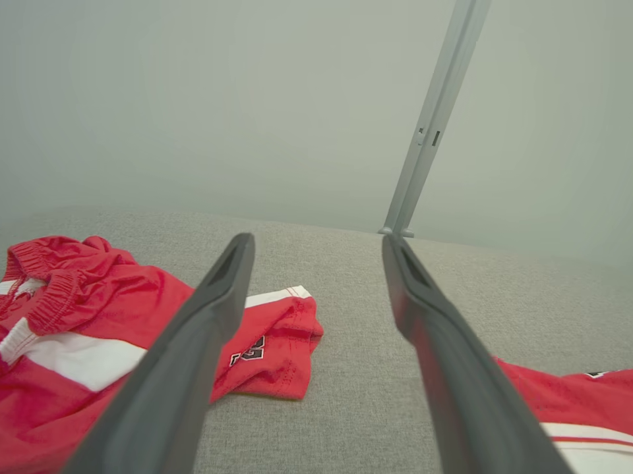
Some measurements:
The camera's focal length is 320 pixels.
Say the depth of the point at (244, 434). I need it in millimetres. Roughly is fine. Number only.
214
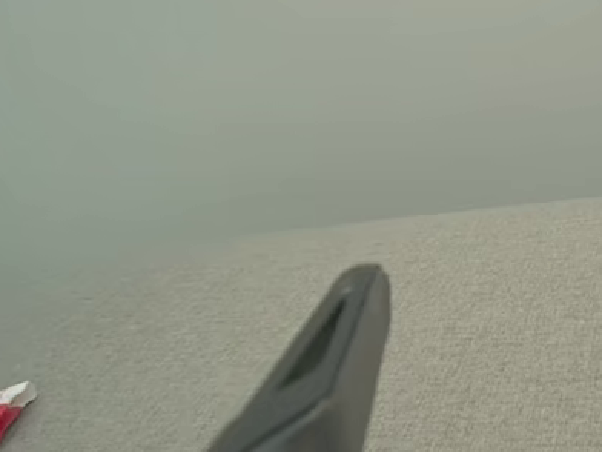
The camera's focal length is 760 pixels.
Say the depth of the point at (274, 323). I need it in millimetres. Roughly is fine. Number only.
419
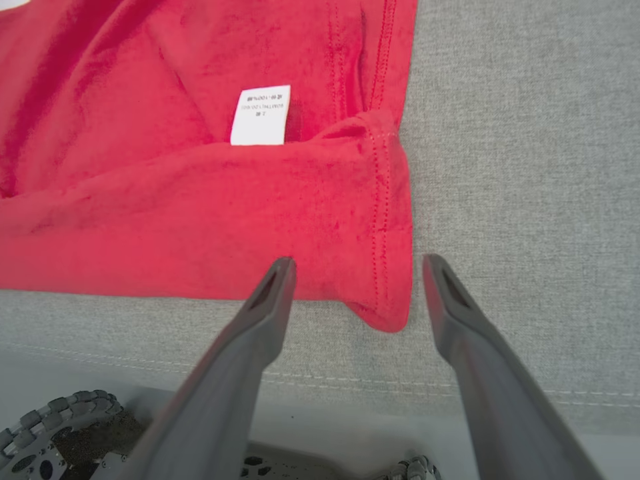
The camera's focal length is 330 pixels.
Say the depth of the point at (164, 290). I need it in millimetres. Roughly is fine. Number only.
187
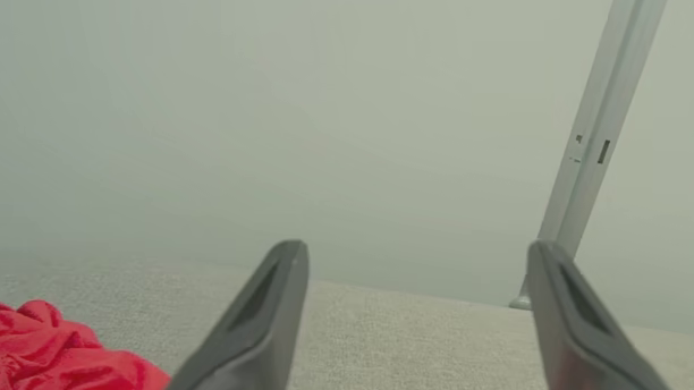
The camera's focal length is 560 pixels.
Say the depth of the point at (395, 307). I need it in millimetres. Roughly is fine. Number only.
489
